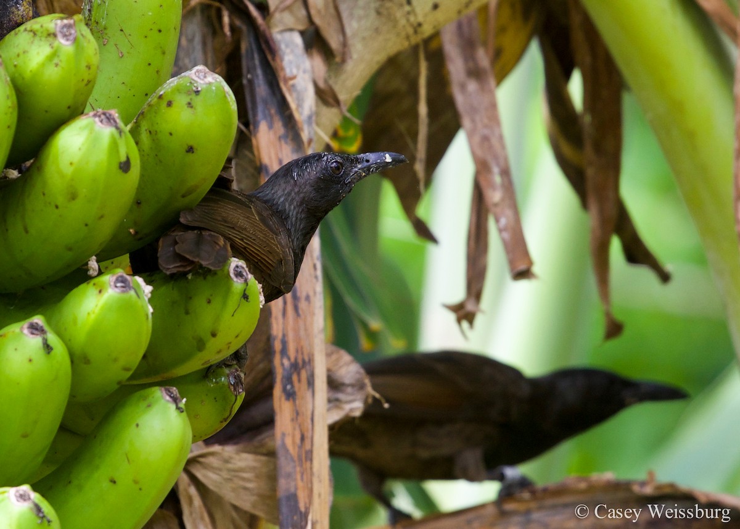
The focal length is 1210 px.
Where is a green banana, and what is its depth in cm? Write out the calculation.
Location: (176, 154)
Opposite edges: (127, 252), (213, 73)
Apparent size = √((213 − 127)² + (252 − 73)²) = 199 px
Actual size ≈ 8.5 cm
Depth = focal length × actual size ÷ apparent size = 1210 × 8.5 ÷ 199 = 51.7 cm
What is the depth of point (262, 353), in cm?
66.5
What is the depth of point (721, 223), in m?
0.764
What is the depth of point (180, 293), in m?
0.521
